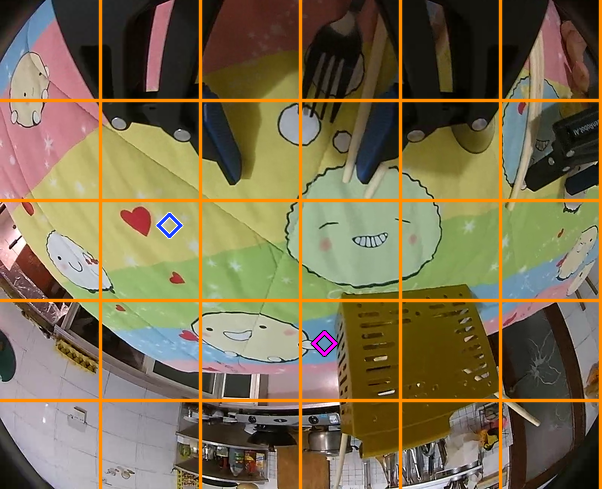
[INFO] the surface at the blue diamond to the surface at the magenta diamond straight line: 22.4 cm.
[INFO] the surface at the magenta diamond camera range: 27.0 cm.
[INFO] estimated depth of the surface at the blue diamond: 14.1 cm.
